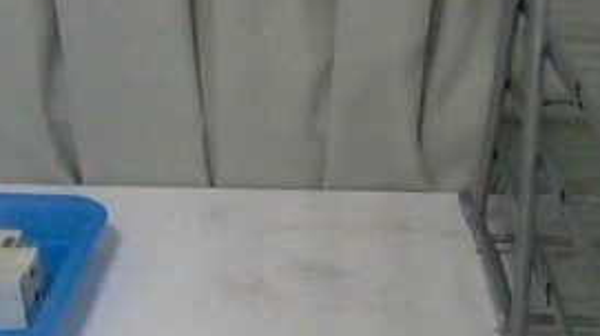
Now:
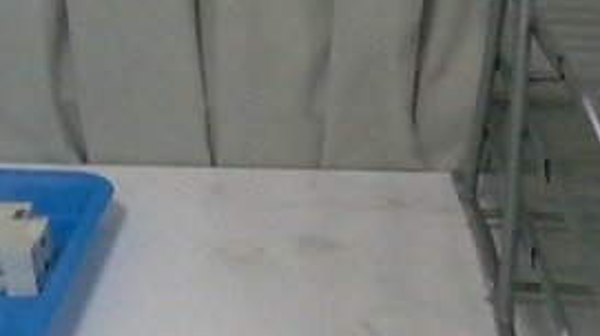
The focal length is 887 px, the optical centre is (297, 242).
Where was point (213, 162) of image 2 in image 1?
[212, 183]
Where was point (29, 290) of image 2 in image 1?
[18, 323]
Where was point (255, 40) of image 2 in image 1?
[255, 58]
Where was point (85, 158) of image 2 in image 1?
[79, 178]
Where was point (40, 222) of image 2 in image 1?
[30, 250]
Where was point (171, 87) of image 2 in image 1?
[167, 106]
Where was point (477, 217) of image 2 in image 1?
[486, 243]
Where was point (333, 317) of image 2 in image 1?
out of view
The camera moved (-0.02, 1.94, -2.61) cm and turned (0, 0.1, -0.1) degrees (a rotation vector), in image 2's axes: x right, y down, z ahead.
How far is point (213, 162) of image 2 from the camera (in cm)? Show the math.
Match in image 1: (212, 183)
Lens distortion: small
Corrected for the turn = (212, 183) rotated by (0, -0.1, 0.1) degrees = (211, 183)
Shift in y = 183 - 162 = 21 px
Pixels from centre = 183 - 242 = -59 px
Depth = (focal length × move down - pixels from centre × move ahead) / shift = (887 × 1.94 - (-59) × (-2.61)) / 21 = (1720.78 - 153.99) / 21 = 1566.79 / 21 = 74.6 cm
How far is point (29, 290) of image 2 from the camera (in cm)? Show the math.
Match in image 1: (18, 323)
Lens distortion: small
Corrected for the turn = (18, 323) rotated by (0, -0.1, 0.1) degrees = (16, 323)
Shift in y = 323 - 290 = 33 px
Pixels from centre = 323 - 242 = 81 px
Depth = (focal length × move down - pixels from centre × move ahead) / shift = (887 × 1.94 - 81 × (-2.61)) / 33 = (1720.78 - (-211.41)) / 33 = 1932.19 / 33 = 58.6 cm
